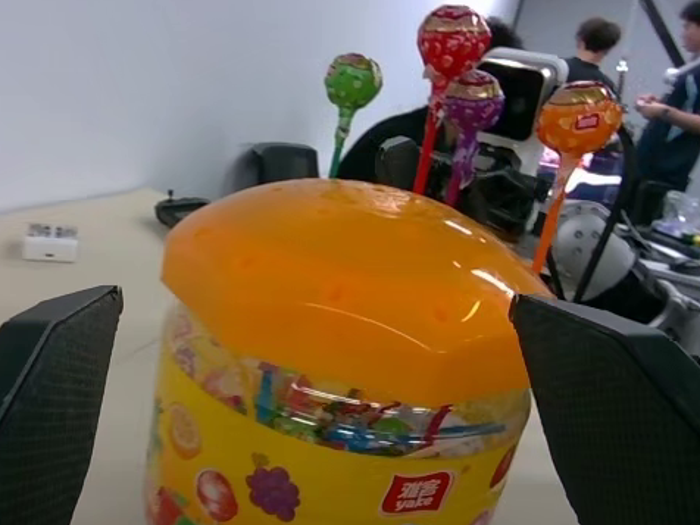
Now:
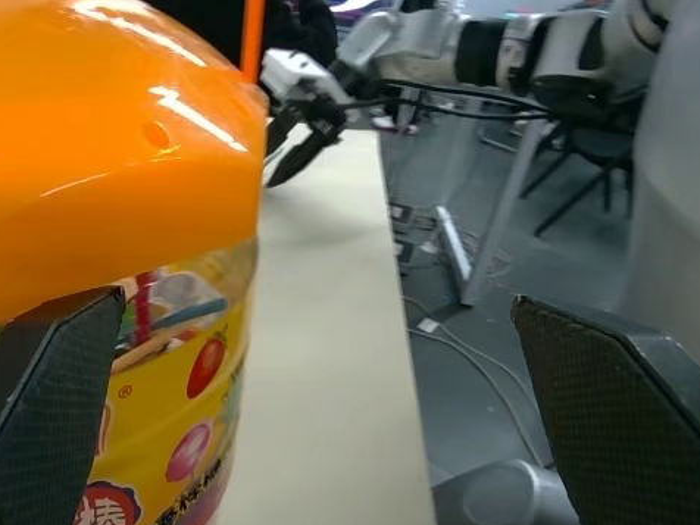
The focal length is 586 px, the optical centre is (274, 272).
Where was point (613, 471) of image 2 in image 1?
on the gripper
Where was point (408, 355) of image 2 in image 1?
out of view
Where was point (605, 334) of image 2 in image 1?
on the gripper
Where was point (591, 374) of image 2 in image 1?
on the gripper
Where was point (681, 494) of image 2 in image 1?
on the gripper
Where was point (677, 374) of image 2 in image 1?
on the gripper
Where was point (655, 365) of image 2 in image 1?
on the gripper
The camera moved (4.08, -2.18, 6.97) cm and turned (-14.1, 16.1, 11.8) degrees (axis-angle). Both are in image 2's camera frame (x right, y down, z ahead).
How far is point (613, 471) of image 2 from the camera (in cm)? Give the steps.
In image 1: it moves with the camera, so can't triangulate
Depth by eye ~ 7.3 cm
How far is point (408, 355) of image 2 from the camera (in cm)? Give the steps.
In image 1: out of view, so can't triangulate
Depth by eye ~ 39.5 cm
